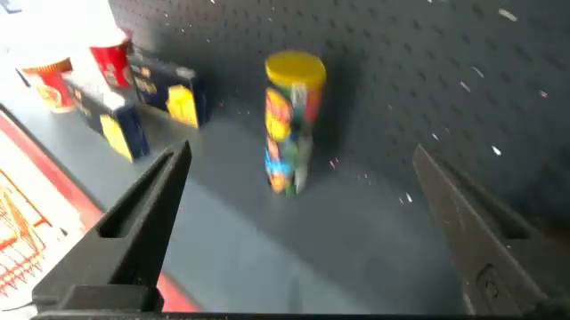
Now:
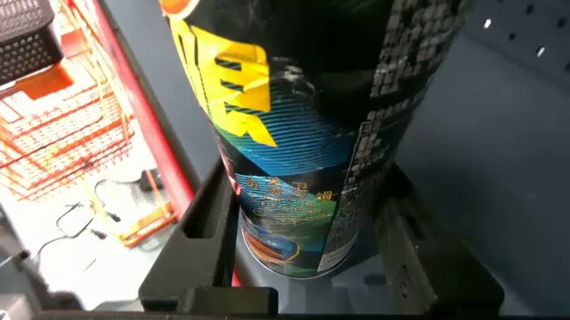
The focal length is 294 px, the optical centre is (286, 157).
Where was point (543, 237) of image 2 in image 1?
[338, 242]
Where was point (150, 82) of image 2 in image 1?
[103, 202]
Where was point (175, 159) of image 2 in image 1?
hidden
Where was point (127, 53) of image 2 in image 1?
[77, 184]
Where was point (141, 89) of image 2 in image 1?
[96, 208]
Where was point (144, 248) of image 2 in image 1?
out of view
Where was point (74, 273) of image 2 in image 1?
out of view
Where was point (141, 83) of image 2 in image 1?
[95, 204]
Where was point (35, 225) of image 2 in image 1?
out of view
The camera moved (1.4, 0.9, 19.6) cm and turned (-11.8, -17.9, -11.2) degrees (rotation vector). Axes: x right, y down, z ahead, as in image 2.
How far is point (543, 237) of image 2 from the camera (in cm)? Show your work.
In image 1: (338, 242)
Lens distortion: small
Without the rotation = (338, 242) rotated by (11.8, 17.9, 11.2) degrees = (423, 203)
Shift in x = 423 - 543 = -120 px
Pixels from centre = 423 - 286 = 137 px
Depth = (focal length * move right - pixels from centre * move ahead) / shift = (294 * 1.4 - 137 * 19.6) / (-120) = (411.6 - 2685.2) / (-120) = -2273.6 / (-120) = 18.9 cm
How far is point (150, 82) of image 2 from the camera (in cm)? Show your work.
In image 1: (103, 202)
Lens distortion: small
Without the rotation = (103, 202) rotated by (11.8, 17.9, 11.2) degrees = (213, 116)
Shift in x = 213 - 150 = 63 px
Pixels from centre = 213 - 286 = -73 px
Depth = (focal length * move right - pixels from centre * move ahead) / shift = (294 * 1.4 - (-73) * 19.6) / 63 = (411.6 - (-1430.8)) / 63 = 1842.4 / 63 = 29.2 cm
